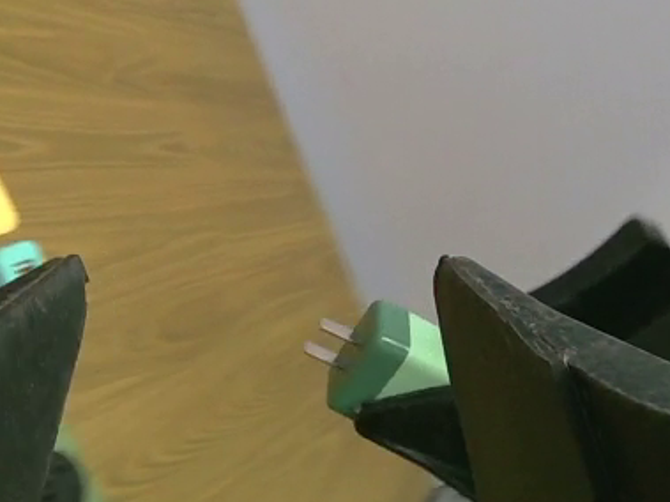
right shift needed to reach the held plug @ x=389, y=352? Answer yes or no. Yes
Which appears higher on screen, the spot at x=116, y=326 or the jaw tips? The jaw tips
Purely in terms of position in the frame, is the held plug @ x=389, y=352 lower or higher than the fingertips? Lower
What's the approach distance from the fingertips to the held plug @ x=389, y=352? 2.5 centimeters
